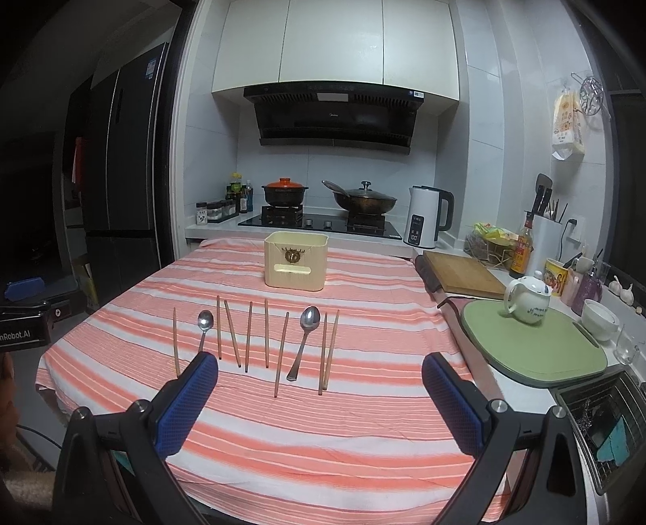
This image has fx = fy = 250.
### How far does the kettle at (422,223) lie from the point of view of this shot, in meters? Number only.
0.890

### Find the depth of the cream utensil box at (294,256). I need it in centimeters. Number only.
62.2

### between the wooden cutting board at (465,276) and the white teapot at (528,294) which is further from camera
wooden cutting board

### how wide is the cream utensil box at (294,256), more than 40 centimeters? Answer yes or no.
No

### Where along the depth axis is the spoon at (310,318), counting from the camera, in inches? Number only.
19.9

